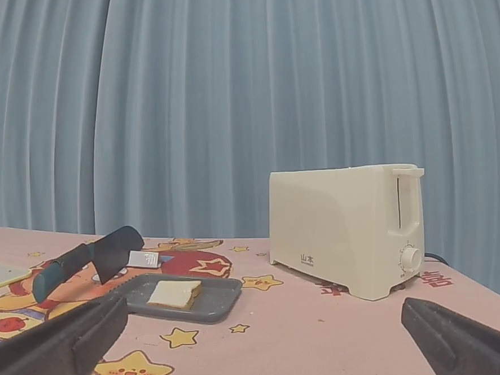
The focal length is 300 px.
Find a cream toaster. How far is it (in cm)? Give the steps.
Position in the image: (351, 227)
Edge pixels: (346, 168), (347, 288)
Span in pixels = sqrt((347 - 346)**2 + (288 - 168)**2) = 120 px
True span ~ 15.0 cm
Depth = focal length * true span / span in pixels = 300 * 15.0 / 120 = 37.5 cm
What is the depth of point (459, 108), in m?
1.168
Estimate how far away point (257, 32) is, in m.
1.256
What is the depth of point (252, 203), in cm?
120.4
